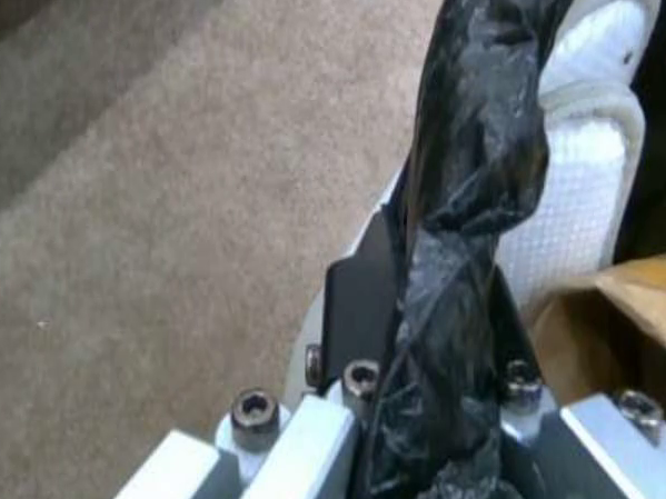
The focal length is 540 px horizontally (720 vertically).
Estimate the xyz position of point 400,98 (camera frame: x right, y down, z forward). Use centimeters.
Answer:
(8.1, -13.4, 64.5)

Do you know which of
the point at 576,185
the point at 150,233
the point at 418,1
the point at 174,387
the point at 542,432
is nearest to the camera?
the point at 542,432

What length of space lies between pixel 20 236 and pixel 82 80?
0.475ft

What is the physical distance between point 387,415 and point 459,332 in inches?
0.65

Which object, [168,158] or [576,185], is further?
[168,158]

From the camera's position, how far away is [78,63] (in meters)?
0.563

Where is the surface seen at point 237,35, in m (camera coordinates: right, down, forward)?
(-0.109, -0.184, 0.629)

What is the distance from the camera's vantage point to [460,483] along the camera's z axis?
0.278 feet

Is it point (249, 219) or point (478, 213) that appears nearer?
point (478, 213)

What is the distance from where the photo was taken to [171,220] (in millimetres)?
511

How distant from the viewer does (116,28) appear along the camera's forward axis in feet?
1.950

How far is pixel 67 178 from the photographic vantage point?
50.7 cm

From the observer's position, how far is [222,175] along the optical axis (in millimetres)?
544

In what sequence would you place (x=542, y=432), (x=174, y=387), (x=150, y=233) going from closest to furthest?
(x=542, y=432) < (x=174, y=387) < (x=150, y=233)

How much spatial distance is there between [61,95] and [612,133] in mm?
533

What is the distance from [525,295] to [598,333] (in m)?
0.026

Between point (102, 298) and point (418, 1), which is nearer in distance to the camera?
point (102, 298)

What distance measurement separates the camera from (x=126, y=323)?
0.461 meters

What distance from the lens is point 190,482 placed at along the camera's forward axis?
7.9 centimetres

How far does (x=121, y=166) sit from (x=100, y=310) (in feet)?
0.381

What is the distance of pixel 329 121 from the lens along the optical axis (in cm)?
60.4

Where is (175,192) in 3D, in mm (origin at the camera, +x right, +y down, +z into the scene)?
(-149, -40, 524)

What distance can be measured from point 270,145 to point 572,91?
1.496ft
